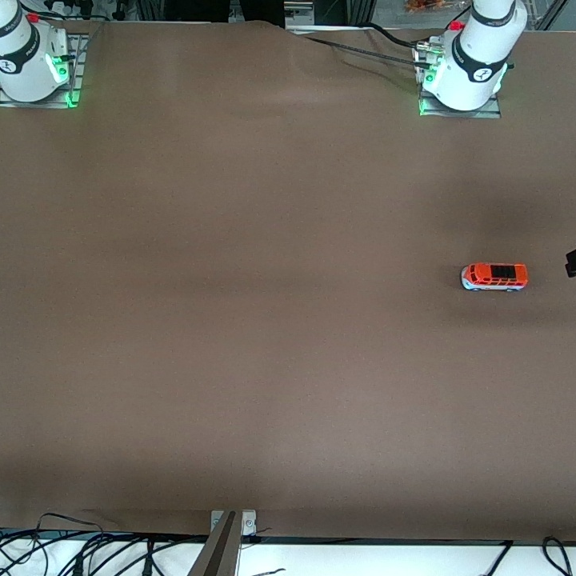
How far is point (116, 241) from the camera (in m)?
1.144
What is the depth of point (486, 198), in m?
1.170
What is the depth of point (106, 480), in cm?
98.3
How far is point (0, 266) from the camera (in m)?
1.124
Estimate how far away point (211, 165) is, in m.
1.198
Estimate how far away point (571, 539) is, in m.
0.957
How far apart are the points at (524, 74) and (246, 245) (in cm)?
81.9
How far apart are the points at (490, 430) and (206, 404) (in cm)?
55.7
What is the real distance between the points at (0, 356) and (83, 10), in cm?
171.1
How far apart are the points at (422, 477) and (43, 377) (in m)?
0.760
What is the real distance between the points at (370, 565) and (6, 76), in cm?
127.8
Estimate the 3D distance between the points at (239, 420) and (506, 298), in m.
0.615
